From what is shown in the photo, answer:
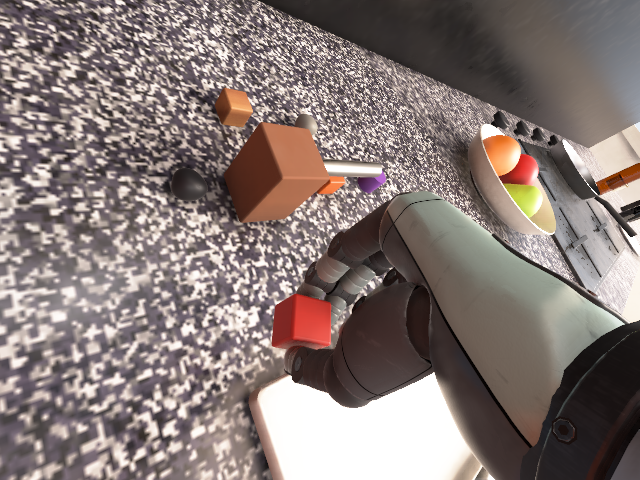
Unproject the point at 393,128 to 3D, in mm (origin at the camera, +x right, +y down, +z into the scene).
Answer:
(124, -188, 556)

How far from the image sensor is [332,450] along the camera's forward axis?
0.25 metres

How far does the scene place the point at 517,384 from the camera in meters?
0.07

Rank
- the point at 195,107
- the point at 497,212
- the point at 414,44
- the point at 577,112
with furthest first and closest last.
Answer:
the point at 577,112
the point at 414,44
the point at 497,212
the point at 195,107

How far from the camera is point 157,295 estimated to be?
0.22m

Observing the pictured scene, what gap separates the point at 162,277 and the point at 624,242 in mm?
2037

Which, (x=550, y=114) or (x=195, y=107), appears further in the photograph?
(x=550, y=114)

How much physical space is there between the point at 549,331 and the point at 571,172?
4.807 ft

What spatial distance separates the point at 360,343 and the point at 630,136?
3.38 m

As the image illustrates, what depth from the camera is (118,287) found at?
0.691 ft

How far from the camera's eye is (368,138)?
0.49 m

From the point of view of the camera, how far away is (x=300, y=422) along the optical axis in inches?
9.54

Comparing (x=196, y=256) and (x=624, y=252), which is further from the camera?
(x=624, y=252)

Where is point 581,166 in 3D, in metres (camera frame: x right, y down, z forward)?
(1.097, -0.308, 1.380)

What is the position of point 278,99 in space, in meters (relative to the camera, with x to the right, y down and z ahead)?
(-0.050, -0.169, 0.396)

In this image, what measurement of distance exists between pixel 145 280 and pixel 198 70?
0.23 meters

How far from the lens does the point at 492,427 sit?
0.219ft

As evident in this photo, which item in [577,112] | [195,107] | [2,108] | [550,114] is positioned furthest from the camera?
[577,112]

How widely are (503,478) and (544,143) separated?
1.65m

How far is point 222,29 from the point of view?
38.8cm

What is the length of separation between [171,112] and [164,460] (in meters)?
0.27

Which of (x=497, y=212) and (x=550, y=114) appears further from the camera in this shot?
(x=550, y=114)

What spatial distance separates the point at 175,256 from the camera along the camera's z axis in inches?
9.50
